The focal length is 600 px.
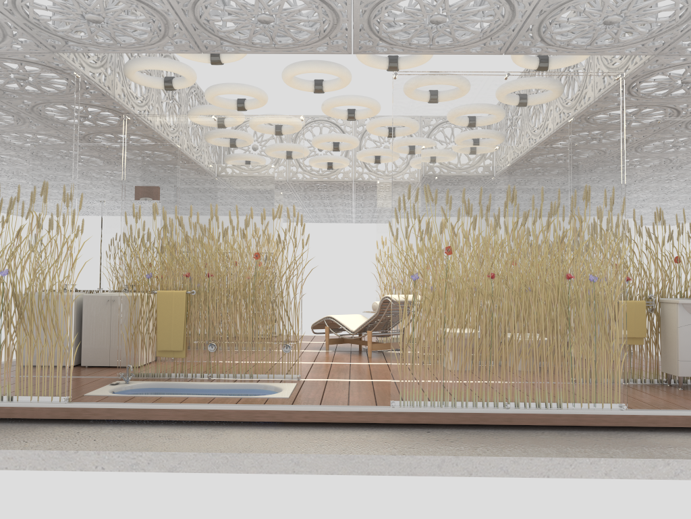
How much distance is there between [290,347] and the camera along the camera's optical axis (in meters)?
5.84

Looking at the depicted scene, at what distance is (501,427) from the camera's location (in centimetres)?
469

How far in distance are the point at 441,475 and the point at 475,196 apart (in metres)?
2.06

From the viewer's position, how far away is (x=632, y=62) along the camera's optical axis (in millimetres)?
5227

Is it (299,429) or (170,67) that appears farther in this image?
(170,67)

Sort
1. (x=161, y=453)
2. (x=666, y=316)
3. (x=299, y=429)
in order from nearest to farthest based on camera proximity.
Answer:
(x=161, y=453)
(x=299, y=429)
(x=666, y=316)

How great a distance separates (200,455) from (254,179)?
2.89 m

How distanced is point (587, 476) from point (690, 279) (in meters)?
2.91

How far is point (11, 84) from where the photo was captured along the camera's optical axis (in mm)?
4721

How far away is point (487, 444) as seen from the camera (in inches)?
165

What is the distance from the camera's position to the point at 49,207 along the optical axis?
15.3 feet

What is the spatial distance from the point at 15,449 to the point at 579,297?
13.6ft

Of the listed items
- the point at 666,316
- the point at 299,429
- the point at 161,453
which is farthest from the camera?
the point at 666,316

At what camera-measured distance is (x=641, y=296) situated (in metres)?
5.82

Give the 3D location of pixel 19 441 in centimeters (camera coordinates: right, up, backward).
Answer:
(-225, -126, -414)

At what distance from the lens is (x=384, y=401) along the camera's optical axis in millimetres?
4821

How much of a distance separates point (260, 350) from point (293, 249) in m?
1.04

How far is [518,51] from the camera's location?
15.5ft

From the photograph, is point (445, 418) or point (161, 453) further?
point (445, 418)

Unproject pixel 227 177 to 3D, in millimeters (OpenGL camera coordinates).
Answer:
(-1167, 812, -5930)

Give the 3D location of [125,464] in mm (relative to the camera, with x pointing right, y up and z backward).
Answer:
(-1438, -1341, -3917)

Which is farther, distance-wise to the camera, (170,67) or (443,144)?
(170,67)

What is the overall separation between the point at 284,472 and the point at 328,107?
444cm
